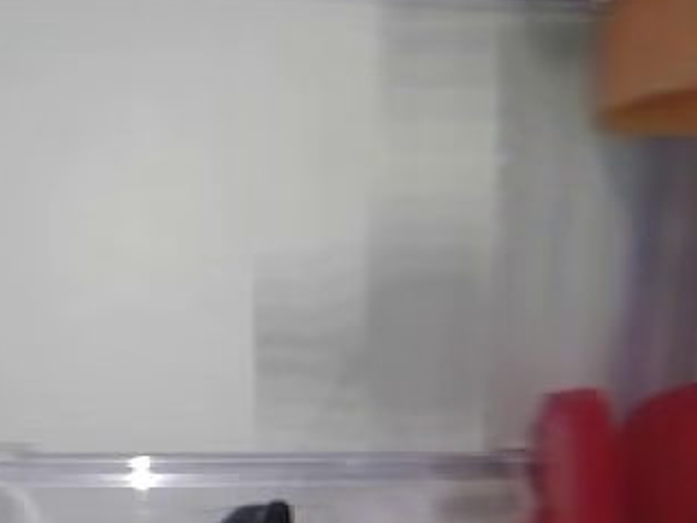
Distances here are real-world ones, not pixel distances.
| dist the spot at pixel (463, 63) to the spot at pixel (173, 477) | 0.11 metres |
| measured distance the spot at pixel (418, 159) to the spot at pixel (224, 77) | 0.04 metres |
| the spot at pixel (182, 262) camera depth | 0.25 metres |
| camera-to-spot at pixel (463, 63) distance | 0.24 metres |
